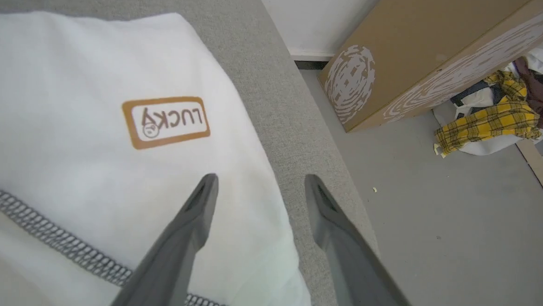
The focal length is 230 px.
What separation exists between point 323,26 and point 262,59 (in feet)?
1.849

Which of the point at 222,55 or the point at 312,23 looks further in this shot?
the point at 312,23

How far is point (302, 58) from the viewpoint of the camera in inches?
31.10

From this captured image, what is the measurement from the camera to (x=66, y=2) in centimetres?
17.0

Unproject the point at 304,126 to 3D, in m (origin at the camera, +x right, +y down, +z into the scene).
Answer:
(0.034, -0.027, 0.237)

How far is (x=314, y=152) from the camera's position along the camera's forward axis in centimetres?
22.8

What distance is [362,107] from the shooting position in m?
0.744

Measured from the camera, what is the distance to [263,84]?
9.12 inches

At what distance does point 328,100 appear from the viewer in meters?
0.871

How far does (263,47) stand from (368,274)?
0.825ft

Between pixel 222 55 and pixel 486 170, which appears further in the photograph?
pixel 486 170

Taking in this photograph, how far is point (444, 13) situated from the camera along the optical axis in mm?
498

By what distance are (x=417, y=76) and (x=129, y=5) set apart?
0.637 metres

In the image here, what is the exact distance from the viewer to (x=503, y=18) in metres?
0.419

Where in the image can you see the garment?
(83, 78)

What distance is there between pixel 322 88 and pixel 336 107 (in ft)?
0.309

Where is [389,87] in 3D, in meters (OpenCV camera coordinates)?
(0.333, -0.186, 0.653)

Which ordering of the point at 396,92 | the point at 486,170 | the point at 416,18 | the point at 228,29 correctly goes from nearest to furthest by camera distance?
the point at 228,29, the point at 416,18, the point at 396,92, the point at 486,170
